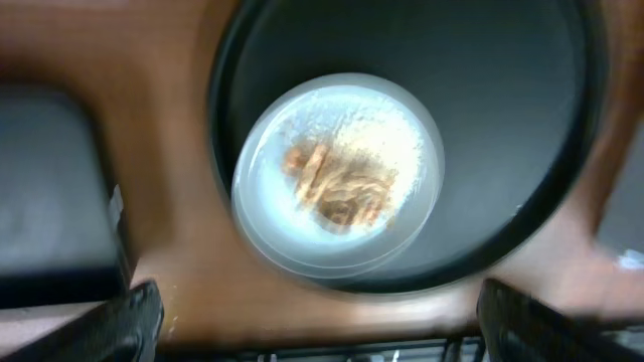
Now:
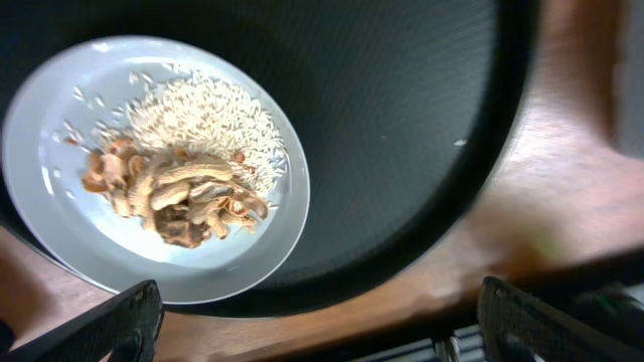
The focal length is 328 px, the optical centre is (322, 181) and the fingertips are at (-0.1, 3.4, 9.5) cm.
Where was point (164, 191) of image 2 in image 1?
[340, 192]
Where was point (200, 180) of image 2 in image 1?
[365, 190]
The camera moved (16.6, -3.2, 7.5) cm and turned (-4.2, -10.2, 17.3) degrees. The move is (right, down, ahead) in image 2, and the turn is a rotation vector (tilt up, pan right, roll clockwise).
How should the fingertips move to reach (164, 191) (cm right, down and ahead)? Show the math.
In image 1: (340, 192)
Lens distortion: small
With the camera's turn undone = (340, 192) rotated by (4.2, 10.2, -17.3) degrees = (398, 153)
Shift in x = 398 - 164 = 234 px
Pixels from centre = 398 - 322 = 76 px
Depth = (focal length * move right - pixels from centre * move ahead) / shift = (328 * 16.6 - 76 * 7.5) / 234 = (5444.8 - 570) / 234 = 4874.8 / 234 = 20.8 cm
Right of the camera = (x - centre x) * depth / focal length = (164 - 322) * 20.8 / 328 = -10.0 cm
Down from the camera = (y - centre y) * depth / focal length = (191 - 181) * 20.8 / 328 = 0.6 cm
From the fingertips = (right, down, depth) - fingertips = (-10.0, 0.6, 20.8) - (-0.1, 3.4, 9.5) = (-9.9, -2.8, 11.3) cm
Is that point where the fingertips would close? no
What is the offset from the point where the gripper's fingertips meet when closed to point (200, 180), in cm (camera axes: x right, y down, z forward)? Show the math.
In image 1: (365, 190)
Lens distortion: small
With the camera's turn undone = (365, 190) rotated by (4.2, 10.2, -17.3) degrees = (423, 143)
Shift in x = 423 - 200 = 223 px
Pixels from centre = 423 - 322 = 101 px
Depth = (focal length * move right - pixels from centre * move ahead) / shift = (328 * 16.6 - 101 * 7.5) / 223 = (5444.8 - 757.5) / 223 = 4687.3 / 223 = 21.0 cm
Right of the camera = (x - centre x) * depth / focal length = (200 - 322) * 21.0 / 328 = -7.8 cm
Down from the camera = (y - centre y) * depth / focal length = (180 - 181) * 21.0 / 328 = -0.1 cm
From the fingertips = (right, down, depth) - fingertips = (-7.8, -0.1, 21.0) - (-0.1, 3.4, 9.5) = (-7.7, -3.5, 11.5) cm
Is that point where the fingertips would close? no
